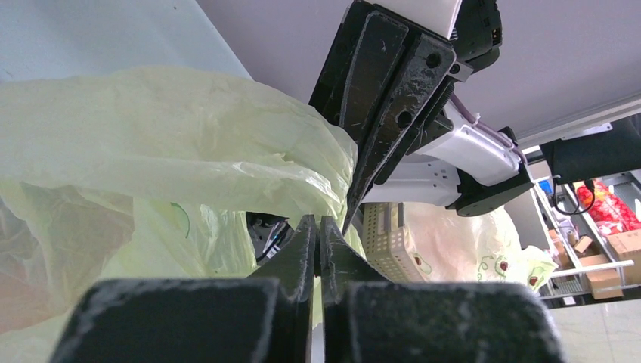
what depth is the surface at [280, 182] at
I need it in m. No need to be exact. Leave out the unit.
0.15
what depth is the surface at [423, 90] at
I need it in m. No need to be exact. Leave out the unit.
0.18
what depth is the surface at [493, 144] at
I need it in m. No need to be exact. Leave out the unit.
0.40
